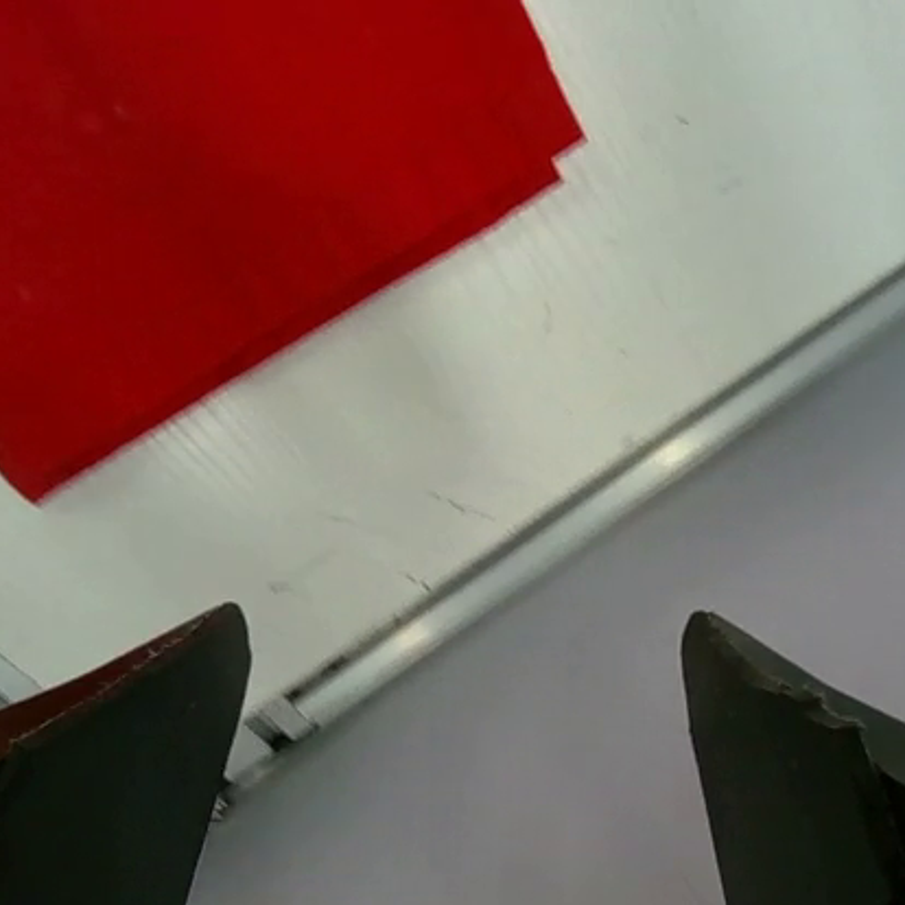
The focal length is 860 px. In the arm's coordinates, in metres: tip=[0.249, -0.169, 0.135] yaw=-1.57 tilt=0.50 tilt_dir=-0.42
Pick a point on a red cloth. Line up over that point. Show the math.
Red cloth: at (77, 208)
Going straight down, the gripper lands at: (389, 425)
Gap right in the picture ≈ -0.078 m
Gap up in the picture ≈ 0.062 m
Picture right, in the arm's axes = (cos(yaw), sin(yaw)) = (cos(-1.57), sin(-1.57)) = (0.001, -1.000)
Picture up, in the arm's axes = (-sin(yaw), cos(yaw)) = (1.000, 0.001)
Move = gap right × picture right + gap up × picture up = -0.078 × (0.001, -1.000) + 0.062 × (1.000, 0.001) = (0.062, 0.078) m
New position = tip + move = (0.249, -0.169) + (0.062, 0.078) = (0.311, -0.091) m
Length of the move = √(0.062² + 0.078²) = 0.100 m
Lined up before the move (within 0.02 m)? 0.100 ≥ 0.02, so no
